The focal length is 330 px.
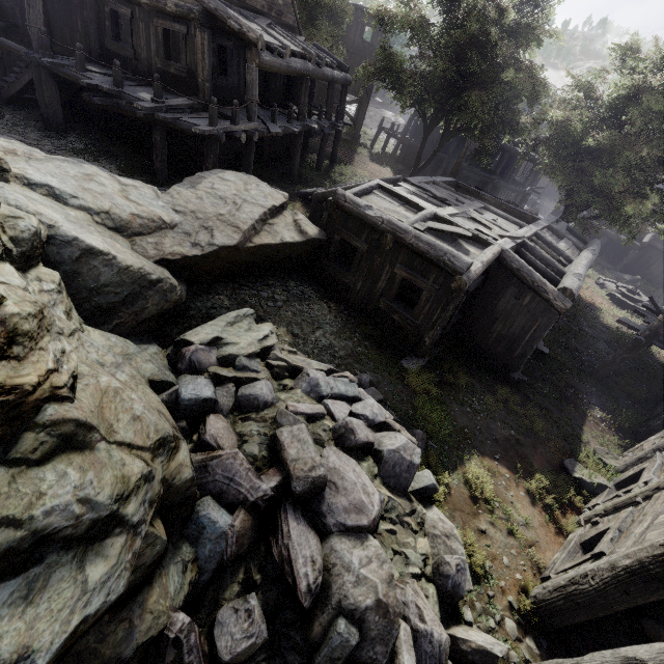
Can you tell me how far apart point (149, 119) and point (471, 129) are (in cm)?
2071

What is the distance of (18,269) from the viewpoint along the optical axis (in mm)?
4262

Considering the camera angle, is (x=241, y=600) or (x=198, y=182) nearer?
(x=241, y=600)

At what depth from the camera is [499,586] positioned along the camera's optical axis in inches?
222

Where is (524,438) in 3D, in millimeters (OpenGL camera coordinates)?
(5122, -2830, -8836)

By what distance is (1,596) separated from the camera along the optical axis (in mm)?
2127

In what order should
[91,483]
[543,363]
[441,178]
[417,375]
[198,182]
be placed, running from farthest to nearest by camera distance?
[441,178] → [543,363] → [198,182] → [417,375] → [91,483]

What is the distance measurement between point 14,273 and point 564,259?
595 inches

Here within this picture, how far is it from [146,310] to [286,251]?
4.56 metres

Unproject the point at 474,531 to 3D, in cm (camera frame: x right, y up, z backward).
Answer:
(267, -374, -622)

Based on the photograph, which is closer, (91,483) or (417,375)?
(91,483)

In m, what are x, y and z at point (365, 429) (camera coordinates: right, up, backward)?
(0.62, -1.78, -6.09)

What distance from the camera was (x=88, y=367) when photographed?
3330 mm

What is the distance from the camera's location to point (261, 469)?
487cm

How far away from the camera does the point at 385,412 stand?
7.11 metres

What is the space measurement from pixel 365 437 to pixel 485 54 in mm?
21232

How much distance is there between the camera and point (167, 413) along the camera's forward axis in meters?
4.16

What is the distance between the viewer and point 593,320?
17625 millimetres

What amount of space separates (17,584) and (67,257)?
469 cm

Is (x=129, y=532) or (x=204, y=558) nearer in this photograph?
(x=129, y=532)

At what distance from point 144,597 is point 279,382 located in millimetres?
3878

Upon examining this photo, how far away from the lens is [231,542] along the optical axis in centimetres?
394

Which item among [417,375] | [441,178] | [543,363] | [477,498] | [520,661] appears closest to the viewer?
[520,661]
